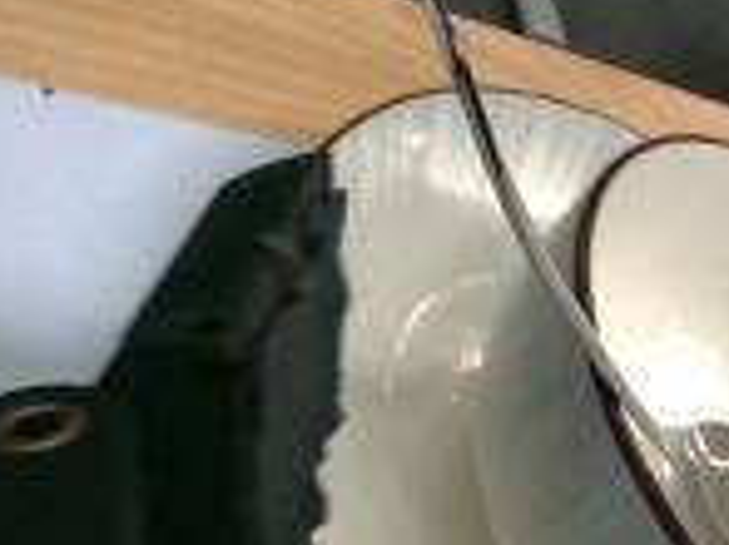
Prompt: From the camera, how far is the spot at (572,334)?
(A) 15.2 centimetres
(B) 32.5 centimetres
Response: (A) 15.2 centimetres

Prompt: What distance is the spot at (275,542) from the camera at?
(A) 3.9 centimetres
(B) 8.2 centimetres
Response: (B) 8.2 centimetres

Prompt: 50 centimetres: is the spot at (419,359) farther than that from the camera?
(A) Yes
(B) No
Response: (B) No

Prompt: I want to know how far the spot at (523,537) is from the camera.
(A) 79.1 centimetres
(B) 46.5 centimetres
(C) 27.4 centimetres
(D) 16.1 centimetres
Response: (D) 16.1 centimetres

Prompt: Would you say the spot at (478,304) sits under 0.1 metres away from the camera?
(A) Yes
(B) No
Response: (B) No

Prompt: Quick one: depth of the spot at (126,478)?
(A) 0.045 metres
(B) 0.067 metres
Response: (B) 0.067 metres

